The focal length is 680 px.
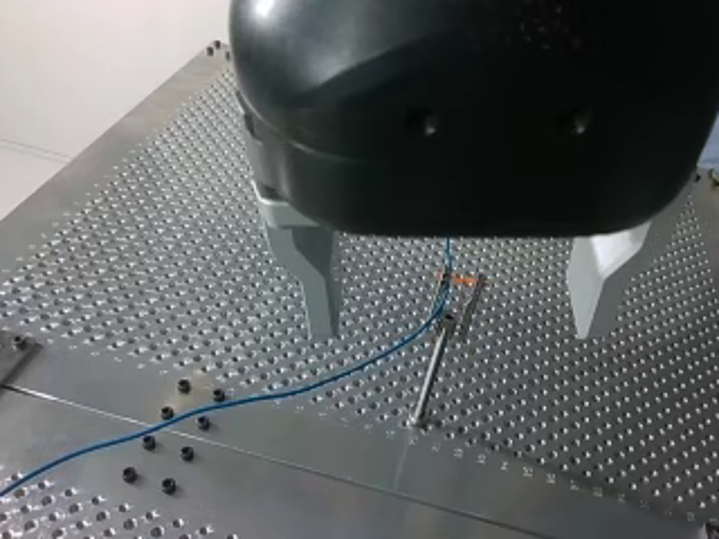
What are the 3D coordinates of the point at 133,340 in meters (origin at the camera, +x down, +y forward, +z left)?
(0.063, 0.616, 0.198)

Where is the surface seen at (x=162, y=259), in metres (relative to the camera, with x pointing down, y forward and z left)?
(-0.010, 0.704, 0.197)

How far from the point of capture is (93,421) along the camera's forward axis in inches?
21.48

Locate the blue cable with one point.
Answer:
[261, 396]

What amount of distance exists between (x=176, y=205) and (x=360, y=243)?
207 millimetres

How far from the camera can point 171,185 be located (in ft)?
2.641

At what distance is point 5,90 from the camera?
6.133 ft

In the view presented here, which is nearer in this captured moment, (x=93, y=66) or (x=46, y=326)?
(x=46, y=326)

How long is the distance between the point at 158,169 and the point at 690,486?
2.150 feet

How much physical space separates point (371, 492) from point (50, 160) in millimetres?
1763

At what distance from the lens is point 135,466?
519 mm

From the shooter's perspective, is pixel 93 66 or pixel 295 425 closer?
pixel 295 425

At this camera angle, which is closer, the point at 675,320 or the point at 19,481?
the point at 19,481

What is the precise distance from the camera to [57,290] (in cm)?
65.0

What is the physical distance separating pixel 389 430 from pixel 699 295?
44.5cm

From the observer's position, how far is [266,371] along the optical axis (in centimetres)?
60.8

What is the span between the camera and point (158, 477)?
51.5cm

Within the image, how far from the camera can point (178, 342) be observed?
24.45 inches

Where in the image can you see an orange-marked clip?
(454, 295)
